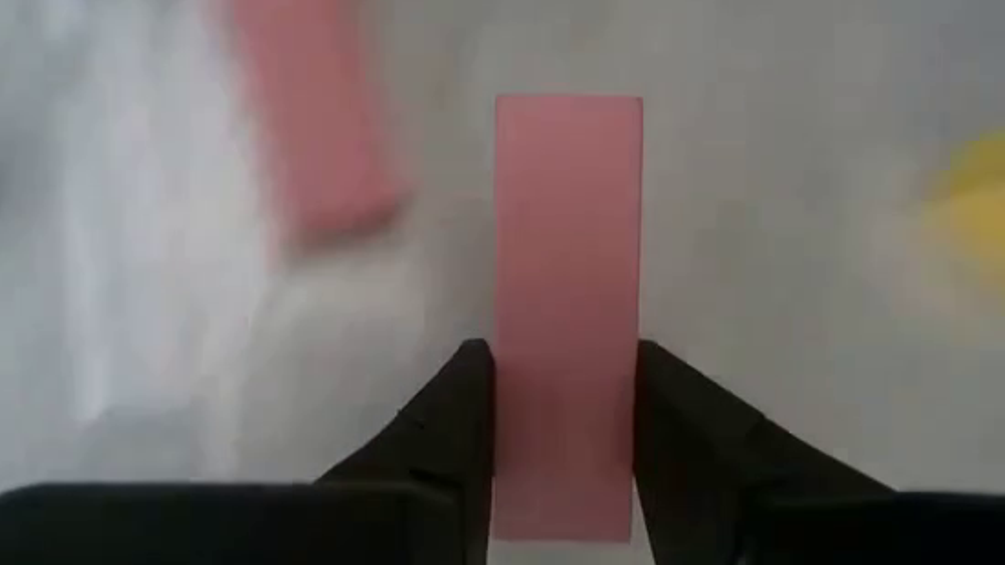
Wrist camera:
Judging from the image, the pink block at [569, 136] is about 69 mm long.
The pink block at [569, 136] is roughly 22 mm across.
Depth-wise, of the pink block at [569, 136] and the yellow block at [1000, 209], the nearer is the pink block.
